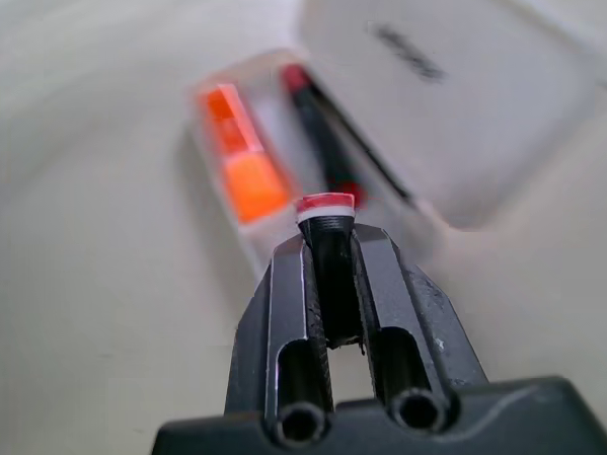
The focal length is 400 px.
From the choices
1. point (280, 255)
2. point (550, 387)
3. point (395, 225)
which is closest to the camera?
point (550, 387)

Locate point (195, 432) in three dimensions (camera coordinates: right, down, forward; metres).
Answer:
(-0.014, 0.026, 0.051)

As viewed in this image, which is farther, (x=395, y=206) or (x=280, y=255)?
(x=395, y=206)

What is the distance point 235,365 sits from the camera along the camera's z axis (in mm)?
65

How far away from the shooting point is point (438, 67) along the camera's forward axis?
0.195 meters

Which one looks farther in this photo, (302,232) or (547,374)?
(547,374)

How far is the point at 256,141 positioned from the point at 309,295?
0.185 m

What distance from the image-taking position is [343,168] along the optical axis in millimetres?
224

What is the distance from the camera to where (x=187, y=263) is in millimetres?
218

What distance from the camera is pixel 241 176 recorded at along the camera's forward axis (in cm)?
23.1

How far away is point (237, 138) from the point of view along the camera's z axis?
245 mm

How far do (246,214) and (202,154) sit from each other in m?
0.074

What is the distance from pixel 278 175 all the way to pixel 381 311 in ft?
0.573

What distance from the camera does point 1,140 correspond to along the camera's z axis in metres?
0.302

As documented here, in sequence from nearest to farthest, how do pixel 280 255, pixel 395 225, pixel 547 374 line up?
pixel 280 255, pixel 547 374, pixel 395 225

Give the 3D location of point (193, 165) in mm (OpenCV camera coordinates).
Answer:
(-72, -40, 260)

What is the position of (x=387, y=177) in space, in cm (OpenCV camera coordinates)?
(4.7, -2.8, 22.4)

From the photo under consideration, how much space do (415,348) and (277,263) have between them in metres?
0.032

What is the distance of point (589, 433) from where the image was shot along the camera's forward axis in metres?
0.044

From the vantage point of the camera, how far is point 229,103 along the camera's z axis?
261 millimetres

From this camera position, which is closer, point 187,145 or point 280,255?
point 280,255

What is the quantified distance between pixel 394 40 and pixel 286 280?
190 mm

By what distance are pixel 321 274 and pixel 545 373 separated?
142mm
